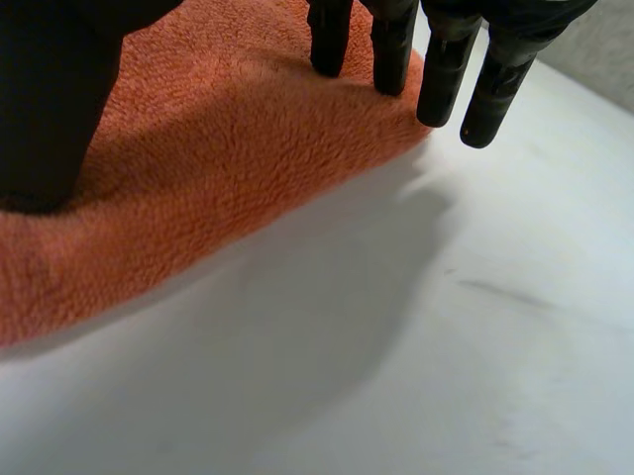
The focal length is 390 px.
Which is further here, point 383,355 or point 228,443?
point 383,355

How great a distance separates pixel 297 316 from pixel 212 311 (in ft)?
0.079

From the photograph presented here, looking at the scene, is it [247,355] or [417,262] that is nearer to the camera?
[247,355]

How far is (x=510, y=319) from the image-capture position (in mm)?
143

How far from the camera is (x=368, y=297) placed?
0.419 ft

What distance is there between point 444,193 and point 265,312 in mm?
117

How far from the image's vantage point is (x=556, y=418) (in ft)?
0.389

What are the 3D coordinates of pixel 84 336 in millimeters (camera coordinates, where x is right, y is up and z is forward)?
(-55, -25, 93)

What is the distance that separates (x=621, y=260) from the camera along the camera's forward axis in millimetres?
200

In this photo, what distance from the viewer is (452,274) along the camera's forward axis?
14.9 cm

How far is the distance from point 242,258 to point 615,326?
0.510 feet

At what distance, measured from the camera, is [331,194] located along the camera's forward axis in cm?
15.9

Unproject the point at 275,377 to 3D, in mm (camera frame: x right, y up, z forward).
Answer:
(-10, -36, 99)

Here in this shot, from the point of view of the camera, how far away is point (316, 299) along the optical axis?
0.393ft

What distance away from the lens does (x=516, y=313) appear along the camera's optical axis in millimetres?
146

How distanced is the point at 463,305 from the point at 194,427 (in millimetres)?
98

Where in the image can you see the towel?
[229, 148]

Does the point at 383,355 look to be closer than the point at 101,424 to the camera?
No
